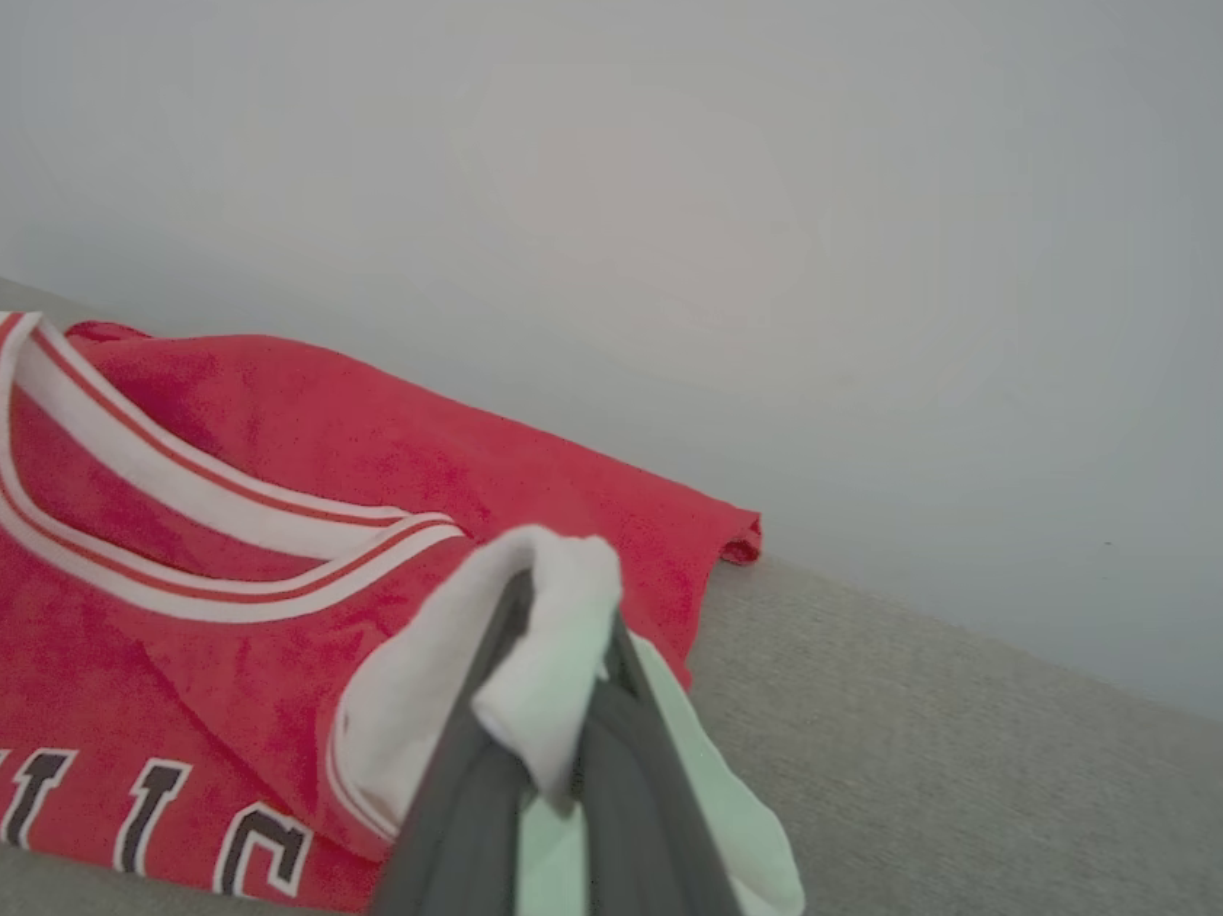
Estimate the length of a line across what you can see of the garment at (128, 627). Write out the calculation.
Physical size ≈ 20.4 cm
Opposite edges: (78, 859), (192, 339)
Size in pixels = √((192 - 78)² + (859 - 339)²) = 532 px
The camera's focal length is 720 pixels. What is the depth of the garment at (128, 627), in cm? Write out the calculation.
Depth = focal length × physical size / size in pixels = 720 × 20.4 / 532 = 27.6 cm
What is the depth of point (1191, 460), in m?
0.33
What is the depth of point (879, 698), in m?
0.28
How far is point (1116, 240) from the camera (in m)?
0.28
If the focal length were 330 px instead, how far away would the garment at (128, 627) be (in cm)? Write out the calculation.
Depth = focal length × physical size / size in pixels = 330 × 20.4 / 532 = 12.7 cm
